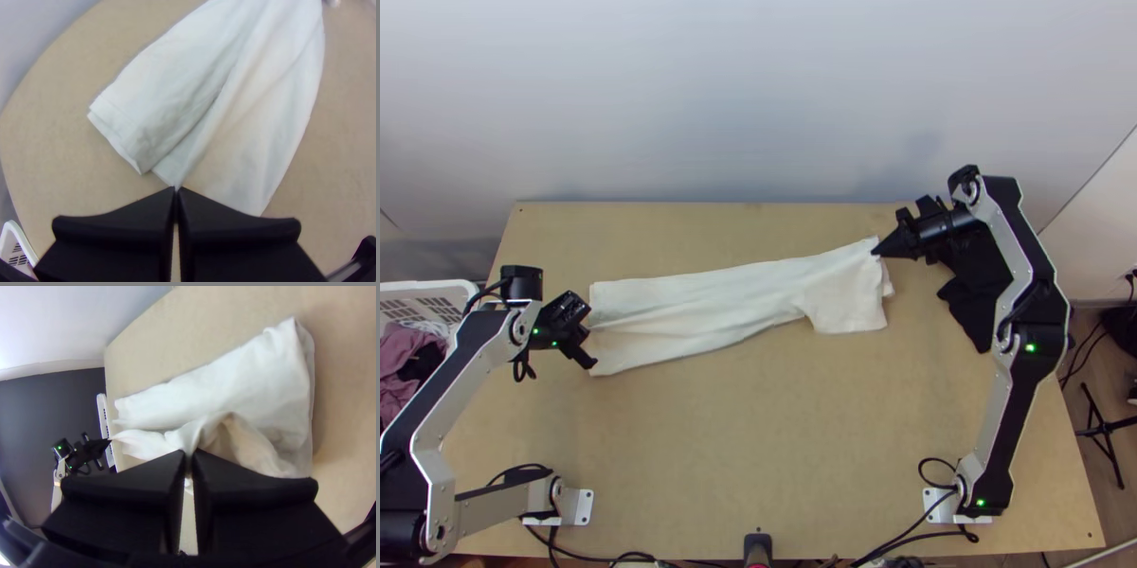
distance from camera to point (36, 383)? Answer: 47.8 inches
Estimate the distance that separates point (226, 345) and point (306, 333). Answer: 4.3 inches
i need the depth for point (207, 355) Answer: 9.4 inches
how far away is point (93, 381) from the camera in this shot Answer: 60.4 inches
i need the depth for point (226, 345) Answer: 8.2 inches
